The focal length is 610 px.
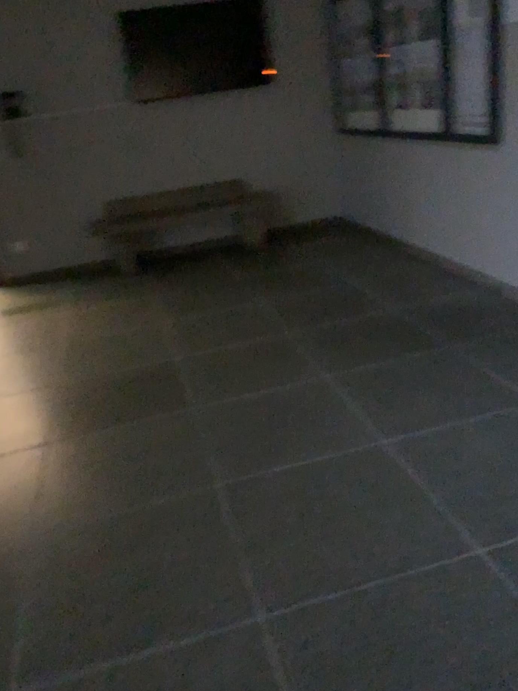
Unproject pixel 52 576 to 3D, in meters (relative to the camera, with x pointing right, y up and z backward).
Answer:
(-0.68, -0.76, -2.00)

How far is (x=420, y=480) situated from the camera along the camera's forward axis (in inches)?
86.1

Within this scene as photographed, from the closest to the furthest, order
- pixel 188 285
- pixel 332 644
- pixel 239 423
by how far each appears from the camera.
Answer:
pixel 332 644
pixel 239 423
pixel 188 285

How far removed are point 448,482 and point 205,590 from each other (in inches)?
36.4

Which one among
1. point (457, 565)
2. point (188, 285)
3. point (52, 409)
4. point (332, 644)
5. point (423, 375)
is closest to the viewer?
point (332, 644)

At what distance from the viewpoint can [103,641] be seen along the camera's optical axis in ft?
5.63

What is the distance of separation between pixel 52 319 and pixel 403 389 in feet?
9.35

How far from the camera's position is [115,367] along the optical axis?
3.54 metres

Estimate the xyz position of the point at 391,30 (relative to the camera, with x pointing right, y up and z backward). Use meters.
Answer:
(0.96, 2.26, -4.35)

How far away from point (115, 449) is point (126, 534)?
0.61 metres

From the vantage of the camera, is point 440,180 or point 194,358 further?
point 440,180

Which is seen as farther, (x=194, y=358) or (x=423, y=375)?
(x=194, y=358)

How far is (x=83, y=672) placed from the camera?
1.62m

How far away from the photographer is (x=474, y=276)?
399cm

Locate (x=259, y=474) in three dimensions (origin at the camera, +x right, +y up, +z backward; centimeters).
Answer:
(0, -50, -236)

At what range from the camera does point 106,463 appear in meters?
2.60

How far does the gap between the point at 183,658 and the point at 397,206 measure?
3.98 meters

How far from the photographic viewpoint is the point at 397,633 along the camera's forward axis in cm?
161

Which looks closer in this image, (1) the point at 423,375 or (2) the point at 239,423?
(2) the point at 239,423

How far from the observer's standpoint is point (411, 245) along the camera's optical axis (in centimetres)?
479

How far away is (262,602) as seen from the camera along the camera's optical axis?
1772 millimetres

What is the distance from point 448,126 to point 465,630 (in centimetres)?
322

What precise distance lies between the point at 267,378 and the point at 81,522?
1223 millimetres
